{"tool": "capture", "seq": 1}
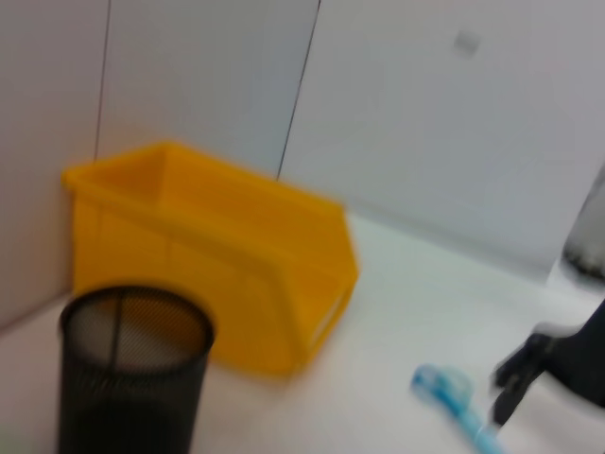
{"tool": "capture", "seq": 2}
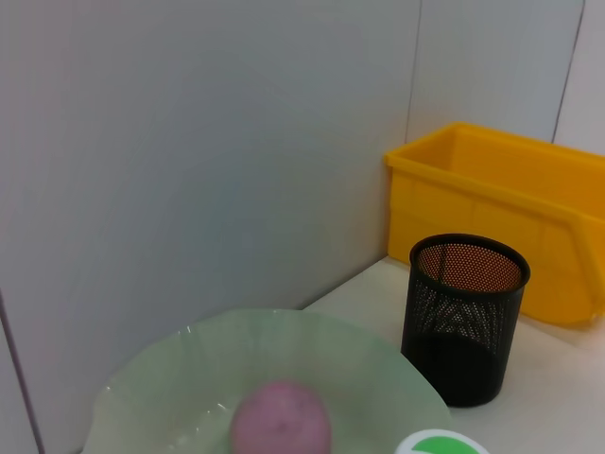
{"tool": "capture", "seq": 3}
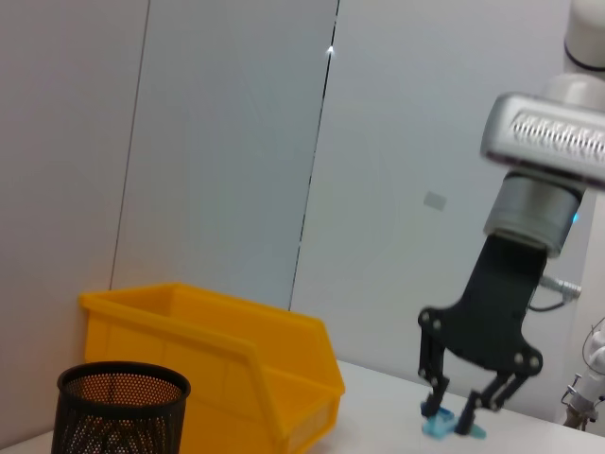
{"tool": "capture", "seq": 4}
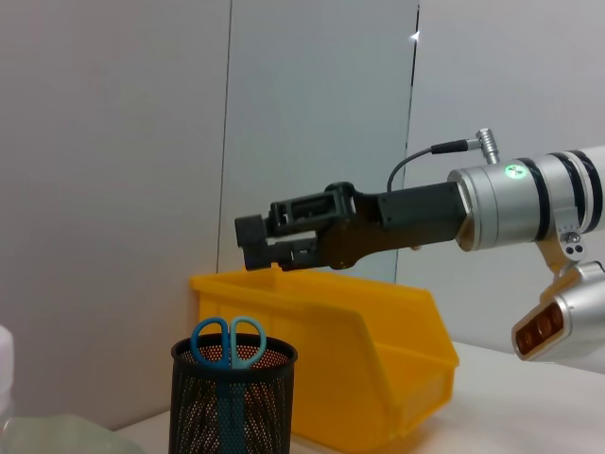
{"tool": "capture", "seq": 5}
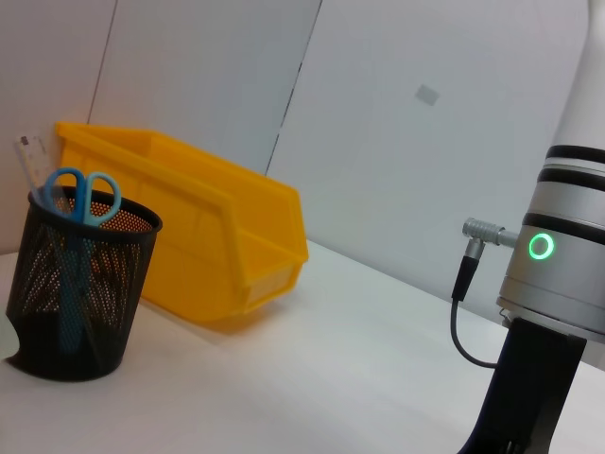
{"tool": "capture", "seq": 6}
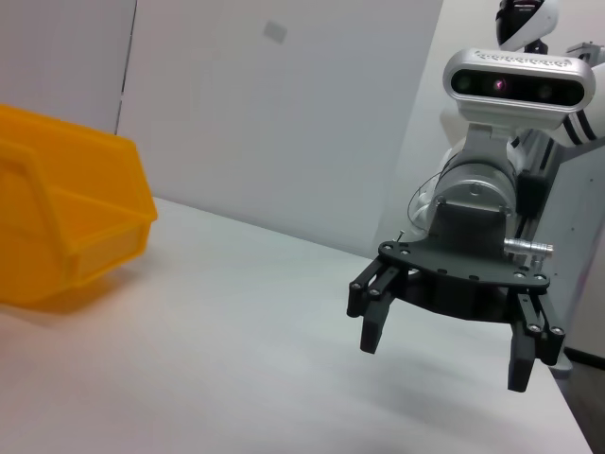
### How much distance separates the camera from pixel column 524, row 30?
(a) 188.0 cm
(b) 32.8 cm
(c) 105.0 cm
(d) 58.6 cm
(a)

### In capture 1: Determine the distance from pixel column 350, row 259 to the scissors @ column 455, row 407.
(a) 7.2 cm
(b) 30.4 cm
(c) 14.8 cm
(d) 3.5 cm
(c)

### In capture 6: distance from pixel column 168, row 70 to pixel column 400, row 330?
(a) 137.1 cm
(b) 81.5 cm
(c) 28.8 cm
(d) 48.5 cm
(d)

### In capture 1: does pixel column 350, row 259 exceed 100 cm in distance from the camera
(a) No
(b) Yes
(a)

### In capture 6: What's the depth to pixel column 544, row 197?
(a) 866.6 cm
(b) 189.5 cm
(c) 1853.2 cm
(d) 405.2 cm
(b)

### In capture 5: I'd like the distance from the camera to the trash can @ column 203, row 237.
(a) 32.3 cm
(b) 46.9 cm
(b)

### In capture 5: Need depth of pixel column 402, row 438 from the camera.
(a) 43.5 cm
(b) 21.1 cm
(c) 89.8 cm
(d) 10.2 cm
(a)

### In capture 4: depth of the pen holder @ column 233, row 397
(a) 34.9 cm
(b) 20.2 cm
(a)

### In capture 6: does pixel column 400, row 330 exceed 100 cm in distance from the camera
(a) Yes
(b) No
(b)

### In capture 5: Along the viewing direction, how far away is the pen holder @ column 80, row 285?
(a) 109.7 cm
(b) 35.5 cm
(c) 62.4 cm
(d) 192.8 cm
(b)

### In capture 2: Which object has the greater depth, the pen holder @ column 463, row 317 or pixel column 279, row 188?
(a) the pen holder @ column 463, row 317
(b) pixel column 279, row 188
(b)

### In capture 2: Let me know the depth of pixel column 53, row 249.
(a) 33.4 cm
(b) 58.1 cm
(a)

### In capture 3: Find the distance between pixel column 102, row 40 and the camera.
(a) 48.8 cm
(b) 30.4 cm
(a)

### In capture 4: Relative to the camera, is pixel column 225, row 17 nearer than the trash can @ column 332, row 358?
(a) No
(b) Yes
(a)

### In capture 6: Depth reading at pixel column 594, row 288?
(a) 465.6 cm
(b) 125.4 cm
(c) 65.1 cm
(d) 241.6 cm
(d)

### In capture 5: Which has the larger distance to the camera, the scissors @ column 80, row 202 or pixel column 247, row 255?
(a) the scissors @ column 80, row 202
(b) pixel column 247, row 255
(b)

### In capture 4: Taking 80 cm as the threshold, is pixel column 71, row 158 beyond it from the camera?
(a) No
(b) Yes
(a)

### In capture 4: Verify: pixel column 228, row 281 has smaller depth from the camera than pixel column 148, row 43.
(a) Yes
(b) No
(b)

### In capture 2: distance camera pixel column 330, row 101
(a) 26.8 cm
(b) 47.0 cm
(b)

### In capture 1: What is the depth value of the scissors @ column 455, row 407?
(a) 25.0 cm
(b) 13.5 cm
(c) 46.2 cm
(c)

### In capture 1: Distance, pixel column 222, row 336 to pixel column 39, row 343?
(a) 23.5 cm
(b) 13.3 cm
(b)

